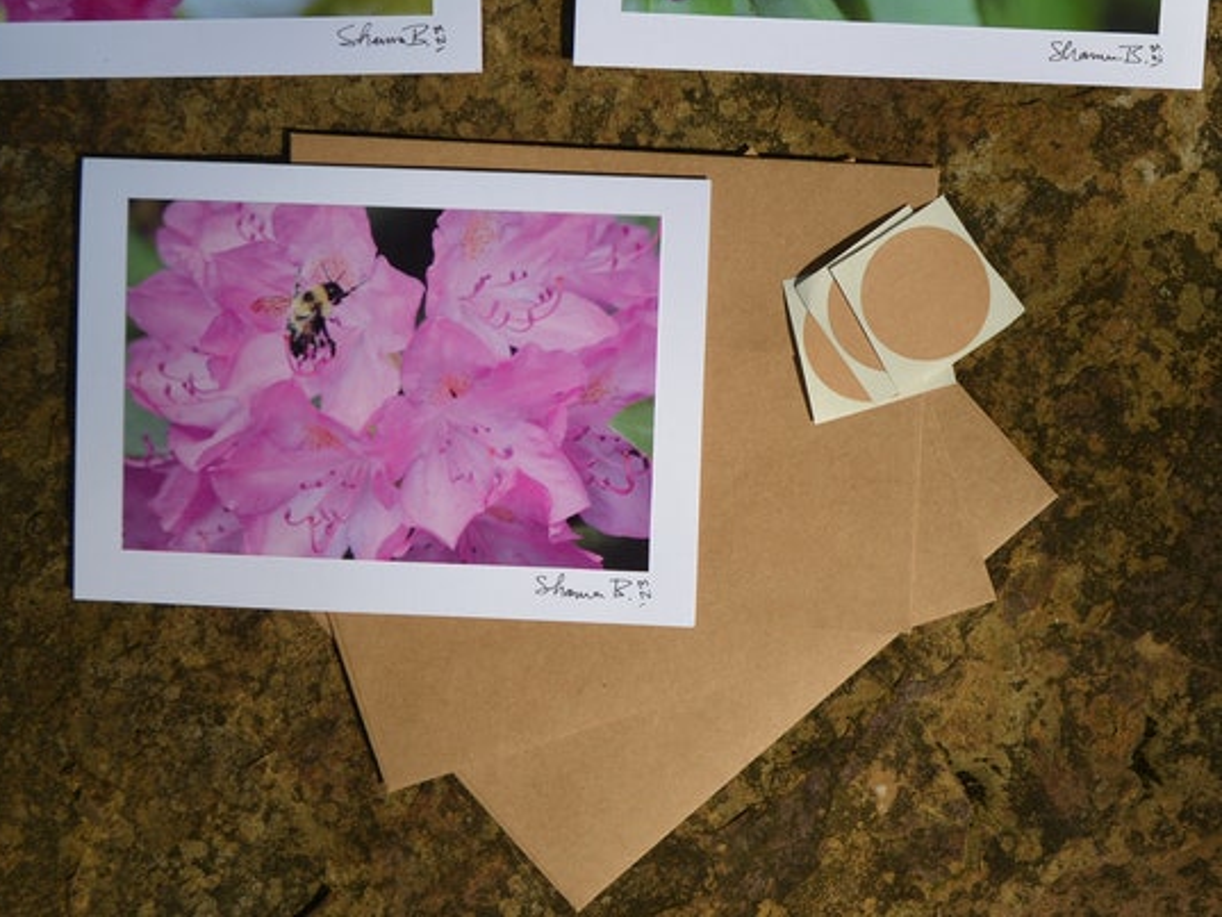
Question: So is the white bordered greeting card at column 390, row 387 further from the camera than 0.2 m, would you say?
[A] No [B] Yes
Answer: [B]

